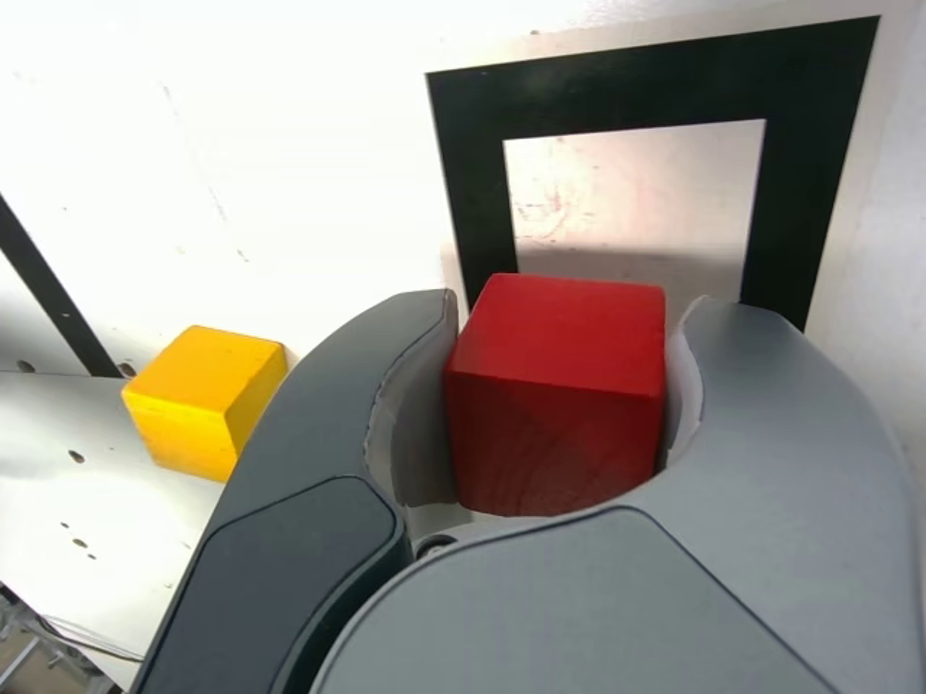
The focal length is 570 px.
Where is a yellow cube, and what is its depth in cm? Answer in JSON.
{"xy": [204, 398], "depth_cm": 19.1}
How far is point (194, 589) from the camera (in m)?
0.065
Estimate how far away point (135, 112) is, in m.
0.170
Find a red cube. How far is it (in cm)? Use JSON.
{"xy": [557, 388], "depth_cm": 9.9}
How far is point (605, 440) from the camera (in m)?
0.102
